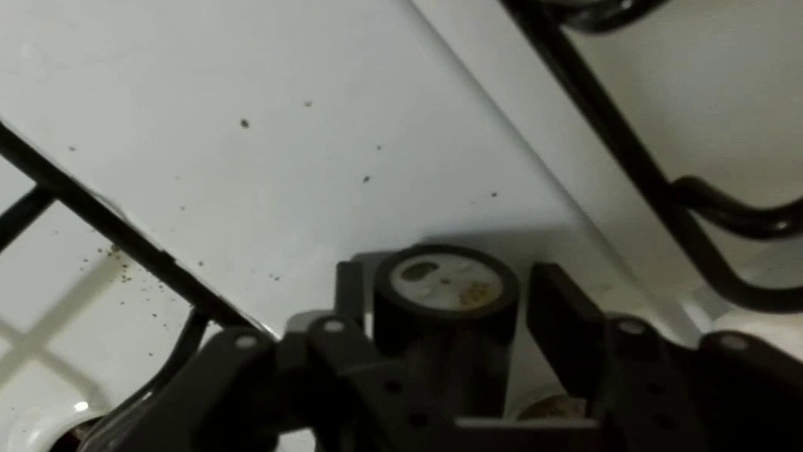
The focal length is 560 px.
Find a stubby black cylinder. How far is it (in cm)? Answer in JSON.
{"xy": [445, 288], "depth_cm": 15.3}
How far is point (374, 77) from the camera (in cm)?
14.5
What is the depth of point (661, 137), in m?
0.150
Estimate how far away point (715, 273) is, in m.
0.148
